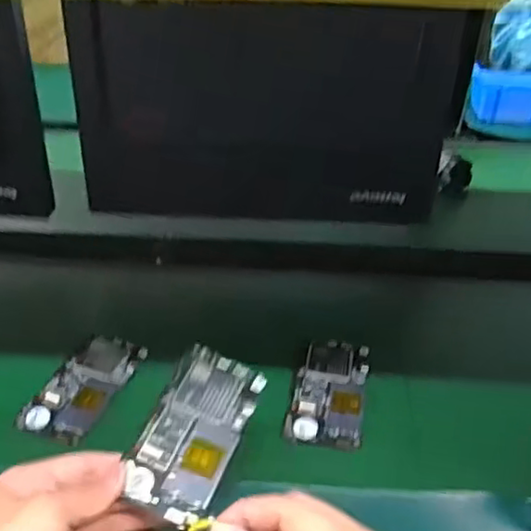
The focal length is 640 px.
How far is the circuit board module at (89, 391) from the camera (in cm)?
57.9
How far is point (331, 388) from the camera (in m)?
0.572
